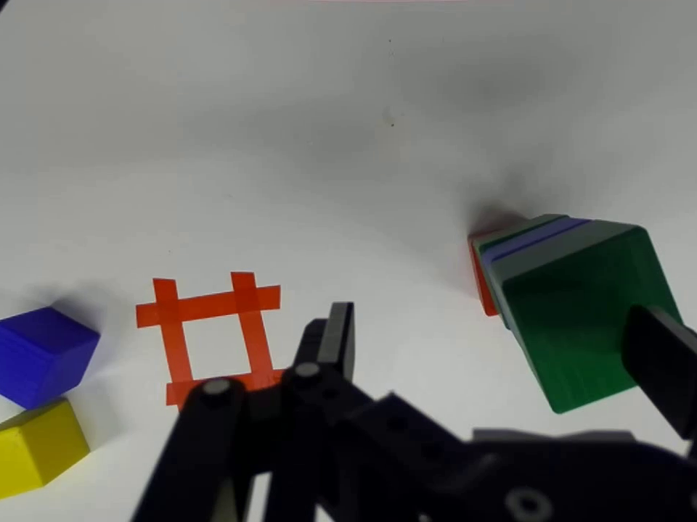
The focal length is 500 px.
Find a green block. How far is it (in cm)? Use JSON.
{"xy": [570, 283], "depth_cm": 16.0}
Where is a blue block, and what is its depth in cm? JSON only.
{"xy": [41, 345], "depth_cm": 35.4}
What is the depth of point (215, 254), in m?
0.38
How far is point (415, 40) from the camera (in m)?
0.35
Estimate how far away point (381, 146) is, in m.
0.36
